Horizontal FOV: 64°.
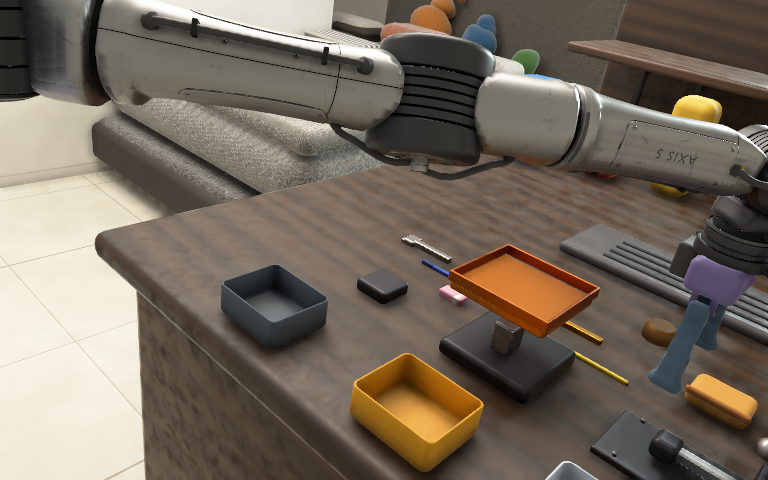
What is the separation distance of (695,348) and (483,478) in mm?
480

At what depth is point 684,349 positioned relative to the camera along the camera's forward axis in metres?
0.59

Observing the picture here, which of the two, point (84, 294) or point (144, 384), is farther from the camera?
point (84, 294)

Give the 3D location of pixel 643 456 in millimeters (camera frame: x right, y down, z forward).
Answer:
(297, 247, 701)

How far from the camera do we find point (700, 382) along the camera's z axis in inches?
32.23

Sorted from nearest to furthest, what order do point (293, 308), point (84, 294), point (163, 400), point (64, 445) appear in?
point (293, 308) < point (163, 400) < point (64, 445) < point (84, 294)

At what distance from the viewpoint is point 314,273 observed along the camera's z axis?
3.217ft

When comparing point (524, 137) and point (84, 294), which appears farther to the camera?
point (84, 294)

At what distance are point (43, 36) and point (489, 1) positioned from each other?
13.313 ft

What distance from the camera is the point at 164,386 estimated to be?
1.05 metres

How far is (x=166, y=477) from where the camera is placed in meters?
1.15

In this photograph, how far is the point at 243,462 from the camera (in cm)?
91.6

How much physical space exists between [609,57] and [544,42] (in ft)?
7.54

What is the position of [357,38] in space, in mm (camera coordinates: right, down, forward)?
(-165, -1252, 3812)

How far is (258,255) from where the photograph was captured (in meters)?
1.01

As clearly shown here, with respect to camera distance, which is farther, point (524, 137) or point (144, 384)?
point (144, 384)

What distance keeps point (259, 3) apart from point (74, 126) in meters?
1.27

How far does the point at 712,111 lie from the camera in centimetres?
145.0

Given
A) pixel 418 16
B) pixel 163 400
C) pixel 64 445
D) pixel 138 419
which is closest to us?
pixel 163 400

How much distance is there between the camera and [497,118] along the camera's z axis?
457mm

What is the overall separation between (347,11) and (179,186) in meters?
3.67

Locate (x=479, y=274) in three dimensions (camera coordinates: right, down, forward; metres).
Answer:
(0.125, 0.045, 0.804)

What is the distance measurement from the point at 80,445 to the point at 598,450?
4.880 ft
